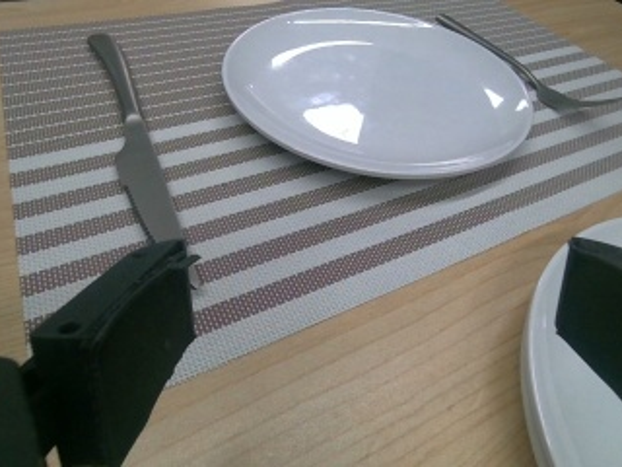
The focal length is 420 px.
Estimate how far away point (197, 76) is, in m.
0.283
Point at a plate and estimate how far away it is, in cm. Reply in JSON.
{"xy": [372, 92], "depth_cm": 28.7}
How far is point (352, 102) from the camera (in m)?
0.277
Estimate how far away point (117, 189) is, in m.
0.209
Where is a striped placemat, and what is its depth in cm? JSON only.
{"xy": [311, 238], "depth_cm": 20.3}
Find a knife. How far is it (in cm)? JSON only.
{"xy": [138, 168], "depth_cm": 21.6}
